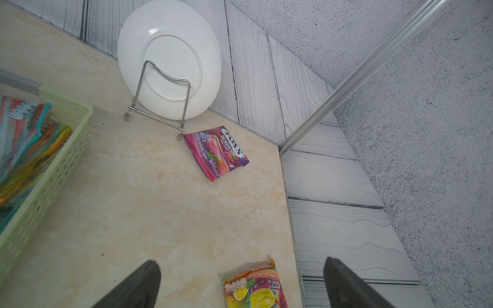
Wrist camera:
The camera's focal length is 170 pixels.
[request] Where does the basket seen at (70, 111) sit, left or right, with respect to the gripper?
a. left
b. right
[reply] a. left
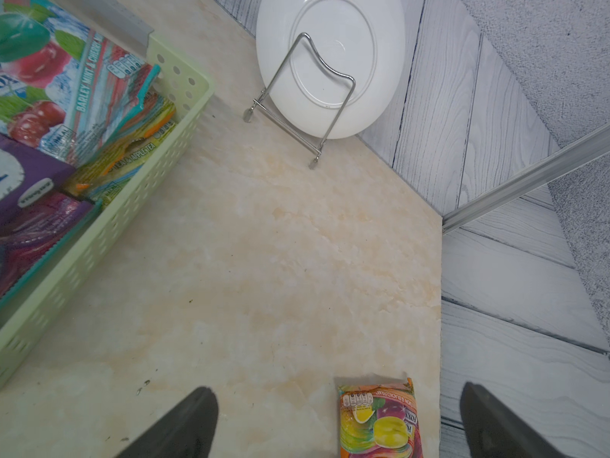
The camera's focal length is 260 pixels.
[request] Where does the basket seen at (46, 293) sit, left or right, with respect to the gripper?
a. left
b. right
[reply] a. left
